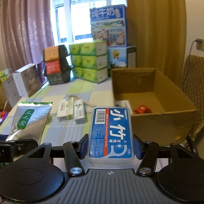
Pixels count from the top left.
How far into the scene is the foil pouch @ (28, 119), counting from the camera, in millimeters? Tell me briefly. The z-distance from the camera to the foil pouch @ (28, 119) is 169 mm.
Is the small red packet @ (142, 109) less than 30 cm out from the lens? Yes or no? No.
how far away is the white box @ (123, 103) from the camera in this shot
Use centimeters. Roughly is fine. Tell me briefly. From the lens, the white box @ (123, 103) is about 44 cm away.
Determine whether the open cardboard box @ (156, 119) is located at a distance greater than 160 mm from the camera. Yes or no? Yes.
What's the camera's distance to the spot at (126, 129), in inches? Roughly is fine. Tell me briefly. The distance between the lens and the spot at (126, 129) is 5 in.
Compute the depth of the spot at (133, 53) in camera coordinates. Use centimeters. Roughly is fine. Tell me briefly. The distance from the camera to the spot at (133, 53) is 66 cm.
